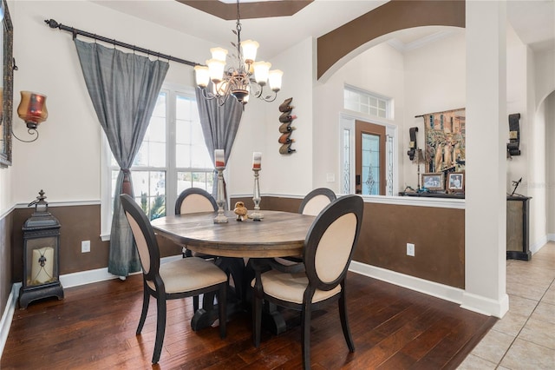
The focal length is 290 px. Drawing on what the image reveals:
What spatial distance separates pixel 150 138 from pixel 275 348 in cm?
277

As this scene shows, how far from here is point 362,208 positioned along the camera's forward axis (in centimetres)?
170

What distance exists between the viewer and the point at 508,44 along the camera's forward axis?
416 centimetres

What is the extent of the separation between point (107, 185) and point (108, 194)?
0.10 meters

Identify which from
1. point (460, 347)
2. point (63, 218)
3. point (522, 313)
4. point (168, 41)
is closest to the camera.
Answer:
point (460, 347)

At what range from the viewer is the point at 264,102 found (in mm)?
4543

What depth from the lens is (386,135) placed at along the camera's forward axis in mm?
5016

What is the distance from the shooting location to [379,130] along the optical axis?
4.87 m

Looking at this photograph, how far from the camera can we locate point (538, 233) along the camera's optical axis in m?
4.62

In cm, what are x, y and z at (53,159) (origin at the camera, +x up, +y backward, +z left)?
(25, -285, 223)

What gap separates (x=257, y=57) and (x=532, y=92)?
13.5 ft

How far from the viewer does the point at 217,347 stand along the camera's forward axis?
1873mm

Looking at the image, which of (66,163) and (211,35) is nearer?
(66,163)

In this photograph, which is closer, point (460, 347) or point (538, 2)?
point (460, 347)

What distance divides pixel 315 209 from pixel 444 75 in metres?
3.81

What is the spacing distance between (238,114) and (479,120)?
2851 mm

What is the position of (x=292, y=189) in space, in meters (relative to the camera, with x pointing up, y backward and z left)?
(-0.07, -4.11, -0.22)

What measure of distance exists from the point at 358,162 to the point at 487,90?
2218 millimetres

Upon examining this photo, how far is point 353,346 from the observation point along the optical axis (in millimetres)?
1846

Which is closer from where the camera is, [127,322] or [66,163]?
[127,322]

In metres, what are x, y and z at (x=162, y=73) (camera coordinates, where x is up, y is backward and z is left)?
(1.33, -3.42, 1.37)

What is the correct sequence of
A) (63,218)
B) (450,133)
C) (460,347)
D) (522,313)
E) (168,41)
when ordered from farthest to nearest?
(450,133) → (168,41) → (63,218) → (522,313) → (460,347)

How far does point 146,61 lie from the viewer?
10.9ft
